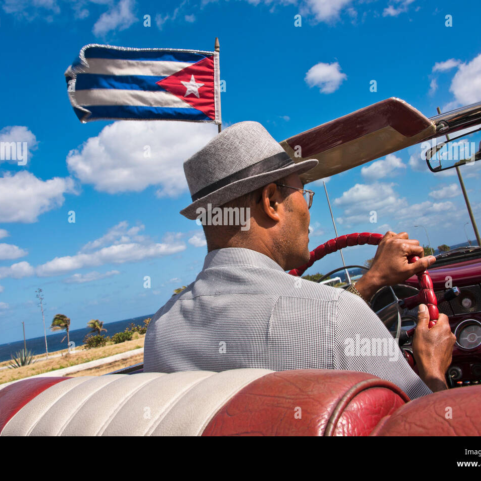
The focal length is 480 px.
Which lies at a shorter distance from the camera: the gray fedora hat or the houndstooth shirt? houndstooth shirt
